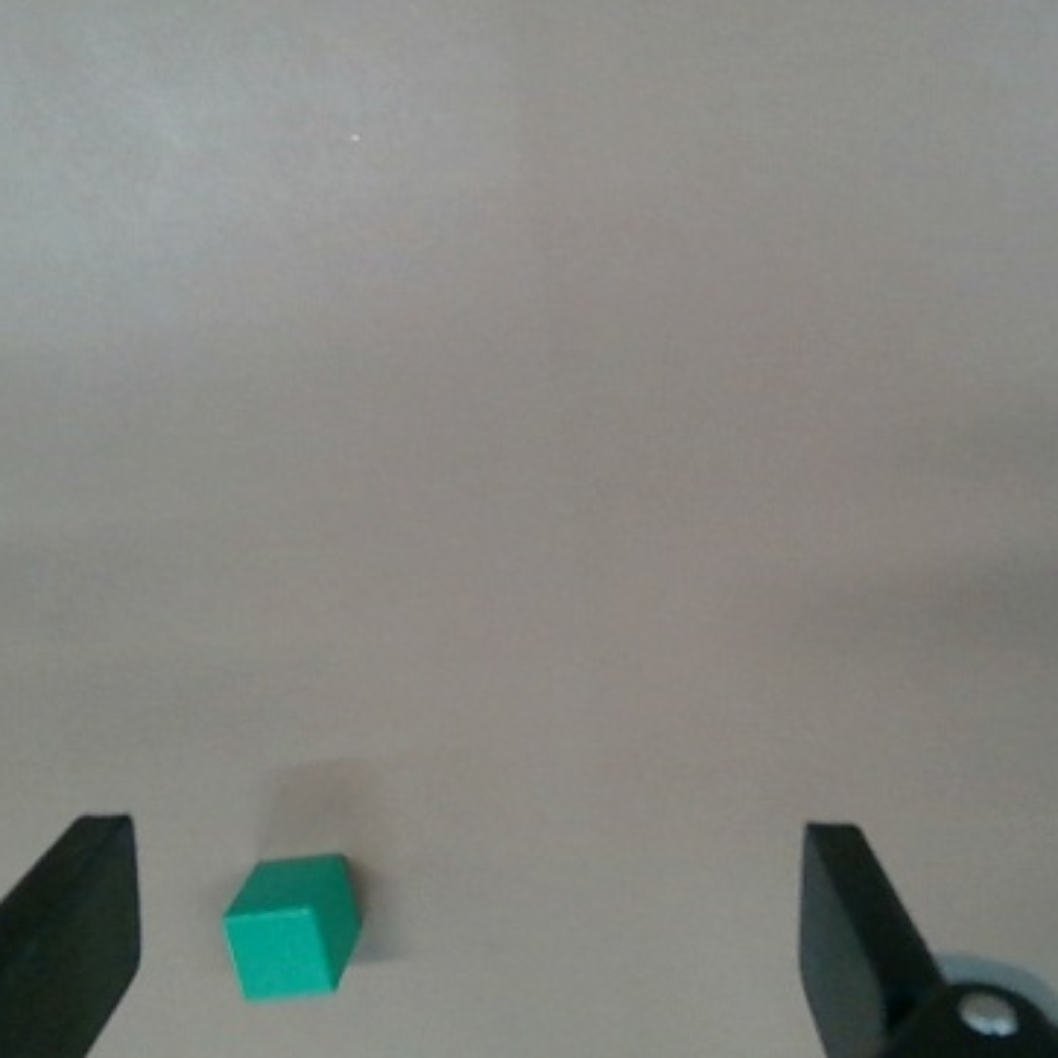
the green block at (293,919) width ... 6.6 cm.
